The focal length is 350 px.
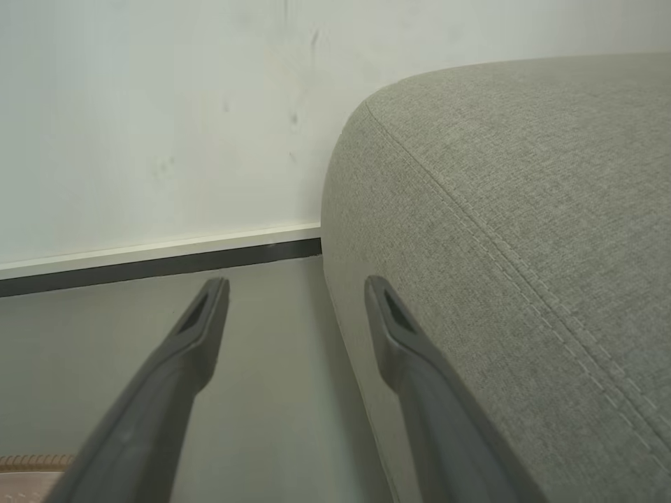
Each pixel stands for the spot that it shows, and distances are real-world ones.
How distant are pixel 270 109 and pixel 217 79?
7.4 cm

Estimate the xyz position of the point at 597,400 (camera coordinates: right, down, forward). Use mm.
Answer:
(89, 51, 115)

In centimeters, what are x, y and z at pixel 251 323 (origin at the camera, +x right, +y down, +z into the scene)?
(-13.2, 11.2, 51.6)

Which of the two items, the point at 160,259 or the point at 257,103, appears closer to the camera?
the point at 257,103

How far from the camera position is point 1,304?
522 millimetres

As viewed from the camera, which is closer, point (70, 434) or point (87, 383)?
point (70, 434)

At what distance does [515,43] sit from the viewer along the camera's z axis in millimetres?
476

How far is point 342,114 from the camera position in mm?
484

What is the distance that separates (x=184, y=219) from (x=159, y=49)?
231mm

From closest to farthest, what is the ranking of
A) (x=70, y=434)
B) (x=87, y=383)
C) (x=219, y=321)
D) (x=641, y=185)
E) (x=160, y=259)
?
(x=219, y=321), (x=641, y=185), (x=70, y=434), (x=87, y=383), (x=160, y=259)

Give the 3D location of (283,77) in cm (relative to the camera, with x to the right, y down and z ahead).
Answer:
(-6.7, -22.1, 44.2)

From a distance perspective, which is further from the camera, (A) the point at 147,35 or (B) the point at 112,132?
(B) the point at 112,132

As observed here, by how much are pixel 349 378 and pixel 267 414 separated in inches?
4.61

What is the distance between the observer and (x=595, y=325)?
126 millimetres

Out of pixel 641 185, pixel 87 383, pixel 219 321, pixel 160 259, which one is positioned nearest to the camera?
pixel 219 321

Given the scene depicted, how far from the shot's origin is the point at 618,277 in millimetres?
132

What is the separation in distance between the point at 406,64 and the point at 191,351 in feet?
1.597

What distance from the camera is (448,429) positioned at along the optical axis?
6.2cm

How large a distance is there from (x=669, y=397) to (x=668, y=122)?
0.551 feet

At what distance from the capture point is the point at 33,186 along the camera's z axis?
44.6cm

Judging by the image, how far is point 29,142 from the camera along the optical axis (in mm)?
413

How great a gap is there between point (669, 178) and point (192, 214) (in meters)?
0.527

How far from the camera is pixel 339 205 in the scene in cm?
32.7
